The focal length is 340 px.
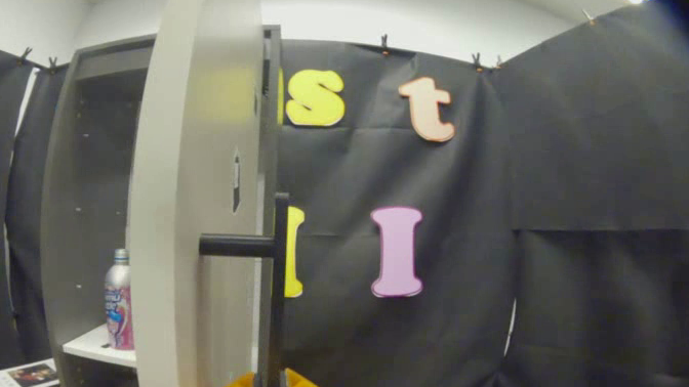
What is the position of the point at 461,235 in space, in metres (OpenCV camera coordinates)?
(0.382, 0.138, 1.006)

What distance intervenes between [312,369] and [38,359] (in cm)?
97.0

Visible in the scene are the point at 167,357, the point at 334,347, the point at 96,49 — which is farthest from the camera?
the point at 334,347

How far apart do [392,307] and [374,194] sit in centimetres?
39.9

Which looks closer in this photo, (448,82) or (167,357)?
(167,357)

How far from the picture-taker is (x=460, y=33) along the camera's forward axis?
1200mm

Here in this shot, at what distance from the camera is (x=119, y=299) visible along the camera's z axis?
1.353 ft

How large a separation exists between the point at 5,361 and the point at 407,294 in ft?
4.326

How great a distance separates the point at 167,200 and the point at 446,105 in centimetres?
112.4

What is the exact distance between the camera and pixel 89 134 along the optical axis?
18.67 inches

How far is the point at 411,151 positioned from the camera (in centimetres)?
105.6

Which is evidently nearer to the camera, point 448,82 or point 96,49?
point 96,49

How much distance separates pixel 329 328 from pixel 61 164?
86.6cm

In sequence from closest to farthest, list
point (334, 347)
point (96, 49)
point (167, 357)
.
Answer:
1. point (167, 357)
2. point (96, 49)
3. point (334, 347)

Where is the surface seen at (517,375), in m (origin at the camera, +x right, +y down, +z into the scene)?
(0.648, 0.640, 0.858)

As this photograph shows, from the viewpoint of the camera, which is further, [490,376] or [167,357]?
[490,376]

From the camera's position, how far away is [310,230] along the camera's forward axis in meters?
0.994

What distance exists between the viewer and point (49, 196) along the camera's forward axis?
1.209 ft

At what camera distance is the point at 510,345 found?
928 millimetres

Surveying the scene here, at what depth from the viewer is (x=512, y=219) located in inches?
39.99

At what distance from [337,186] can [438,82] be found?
1.933 ft

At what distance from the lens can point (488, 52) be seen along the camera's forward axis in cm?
118.2

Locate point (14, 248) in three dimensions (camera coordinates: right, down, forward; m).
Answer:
(-1.005, 0.142, 0.620)
